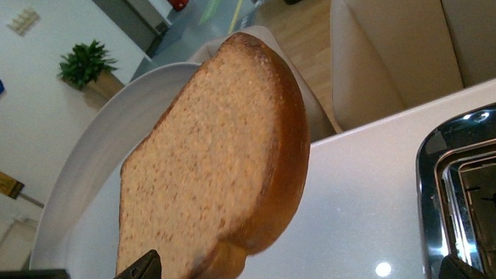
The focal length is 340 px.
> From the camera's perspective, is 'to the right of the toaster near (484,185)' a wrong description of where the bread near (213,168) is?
Yes.
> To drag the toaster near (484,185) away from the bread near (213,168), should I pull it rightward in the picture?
Yes.
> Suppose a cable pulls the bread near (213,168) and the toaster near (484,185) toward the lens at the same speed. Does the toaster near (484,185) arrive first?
No.
